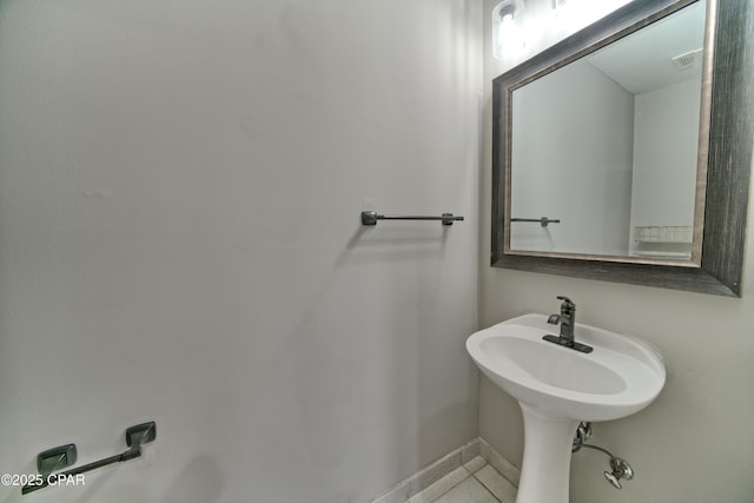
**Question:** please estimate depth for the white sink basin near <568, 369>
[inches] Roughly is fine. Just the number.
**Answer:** 31

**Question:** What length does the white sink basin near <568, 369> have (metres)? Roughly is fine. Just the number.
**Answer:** 0.49

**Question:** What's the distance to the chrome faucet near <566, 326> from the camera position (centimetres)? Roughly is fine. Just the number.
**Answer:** 81

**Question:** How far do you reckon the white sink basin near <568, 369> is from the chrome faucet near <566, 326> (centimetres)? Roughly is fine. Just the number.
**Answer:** 11

